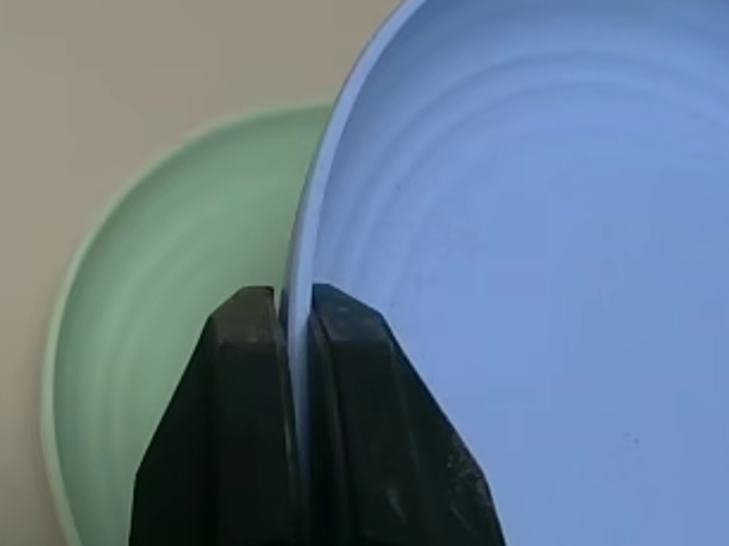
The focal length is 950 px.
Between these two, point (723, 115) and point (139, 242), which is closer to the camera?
point (723, 115)

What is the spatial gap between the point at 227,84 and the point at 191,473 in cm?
22.2

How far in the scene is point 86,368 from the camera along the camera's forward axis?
0.203 meters

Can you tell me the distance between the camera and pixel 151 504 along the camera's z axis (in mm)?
85

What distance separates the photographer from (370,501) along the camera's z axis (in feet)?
0.279

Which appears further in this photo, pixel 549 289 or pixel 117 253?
pixel 117 253

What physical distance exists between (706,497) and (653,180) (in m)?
0.060

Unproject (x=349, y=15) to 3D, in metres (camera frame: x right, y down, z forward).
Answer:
(-0.006, -0.093, 0.339)

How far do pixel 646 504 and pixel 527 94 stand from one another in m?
0.077

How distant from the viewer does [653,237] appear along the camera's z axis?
189mm

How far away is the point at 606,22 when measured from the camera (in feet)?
0.621

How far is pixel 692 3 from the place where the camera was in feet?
0.635

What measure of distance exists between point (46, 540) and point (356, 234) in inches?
3.84

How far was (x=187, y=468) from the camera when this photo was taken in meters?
0.090

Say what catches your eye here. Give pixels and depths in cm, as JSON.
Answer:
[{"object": "pale green plate", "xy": [151, 332], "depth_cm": 22.1}]

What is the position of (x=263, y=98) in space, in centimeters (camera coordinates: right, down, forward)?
(-3.3, -5.5, 29.5)

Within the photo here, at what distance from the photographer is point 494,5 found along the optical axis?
0.569ft
